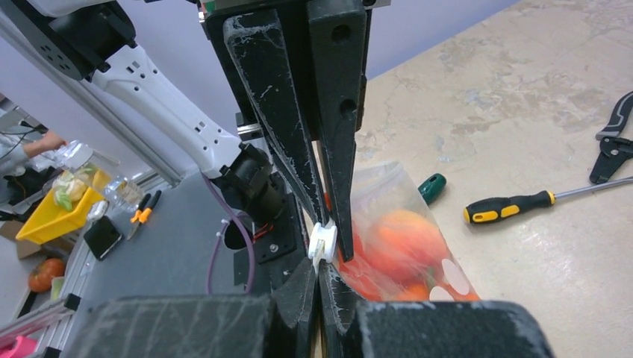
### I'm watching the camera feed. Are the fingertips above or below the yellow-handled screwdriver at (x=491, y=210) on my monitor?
Below.

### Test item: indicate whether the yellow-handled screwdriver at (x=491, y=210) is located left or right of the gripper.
Right.

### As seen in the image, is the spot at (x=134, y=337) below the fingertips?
Yes.

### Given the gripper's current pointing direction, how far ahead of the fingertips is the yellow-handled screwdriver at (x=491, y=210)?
7.2 in.

